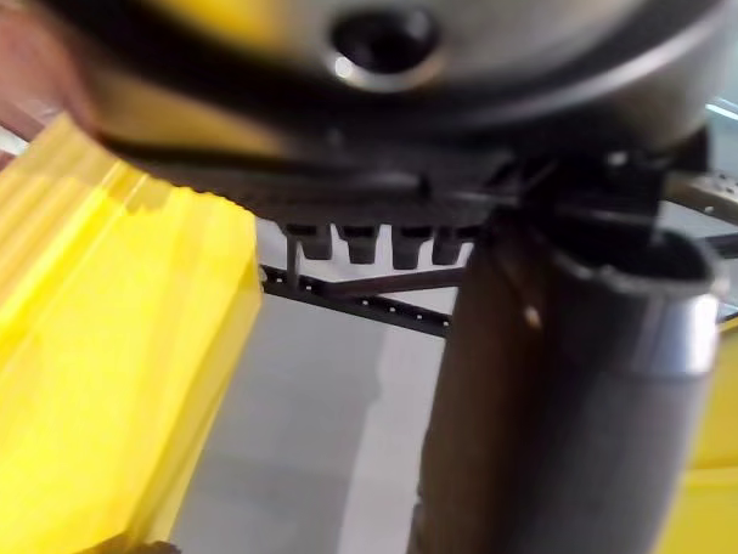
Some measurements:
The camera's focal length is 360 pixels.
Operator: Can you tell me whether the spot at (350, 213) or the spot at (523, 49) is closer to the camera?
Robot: spot at (523, 49)
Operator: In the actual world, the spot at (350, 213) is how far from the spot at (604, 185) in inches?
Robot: 1.5
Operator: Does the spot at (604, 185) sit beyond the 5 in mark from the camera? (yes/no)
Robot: no
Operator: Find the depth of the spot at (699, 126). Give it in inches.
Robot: 1.9
